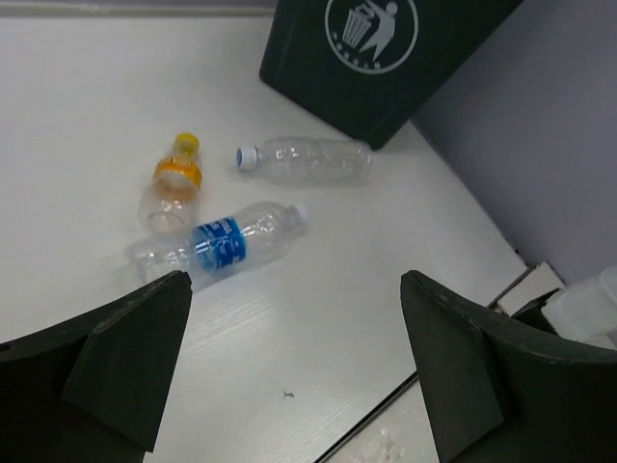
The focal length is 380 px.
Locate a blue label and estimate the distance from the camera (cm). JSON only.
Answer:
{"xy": [222, 246], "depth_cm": 41.1}

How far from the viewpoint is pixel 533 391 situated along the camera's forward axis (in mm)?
63

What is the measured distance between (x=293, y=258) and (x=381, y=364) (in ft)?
0.584

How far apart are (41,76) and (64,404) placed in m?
0.568

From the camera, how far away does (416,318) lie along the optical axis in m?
0.132

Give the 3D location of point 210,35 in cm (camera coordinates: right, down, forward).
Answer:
(-17.9, -35.8, 66.4)

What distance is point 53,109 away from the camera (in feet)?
1.545

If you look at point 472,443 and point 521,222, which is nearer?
point 472,443

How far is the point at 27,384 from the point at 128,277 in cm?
37.7

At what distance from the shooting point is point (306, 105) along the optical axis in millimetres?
649

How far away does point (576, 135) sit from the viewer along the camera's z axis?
62.1 centimetres

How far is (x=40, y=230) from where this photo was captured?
397mm

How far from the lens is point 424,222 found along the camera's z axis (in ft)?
2.135

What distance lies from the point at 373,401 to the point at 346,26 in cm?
49.6

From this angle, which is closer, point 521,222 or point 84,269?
point 84,269

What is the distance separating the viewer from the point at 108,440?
0.296 ft

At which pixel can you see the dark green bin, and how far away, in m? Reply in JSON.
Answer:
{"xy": [386, 77], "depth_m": 0.558}

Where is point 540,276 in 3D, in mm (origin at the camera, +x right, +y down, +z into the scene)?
(423, 73, 691)

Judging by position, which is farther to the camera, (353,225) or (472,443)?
(353,225)
